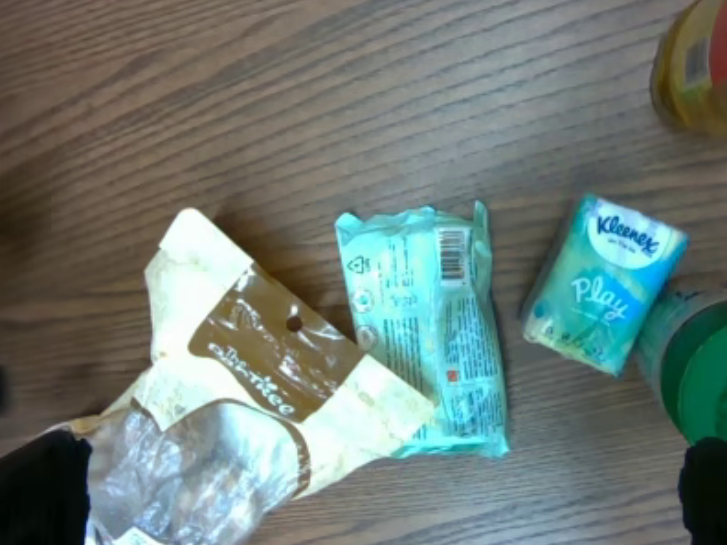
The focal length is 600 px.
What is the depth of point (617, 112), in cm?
28.8
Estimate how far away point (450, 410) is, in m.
0.29
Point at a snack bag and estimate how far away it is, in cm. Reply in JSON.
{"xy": [263, 408], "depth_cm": 30.3}
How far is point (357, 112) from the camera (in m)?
0.31
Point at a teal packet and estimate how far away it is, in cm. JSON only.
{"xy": [417, 257], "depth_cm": 29.2}
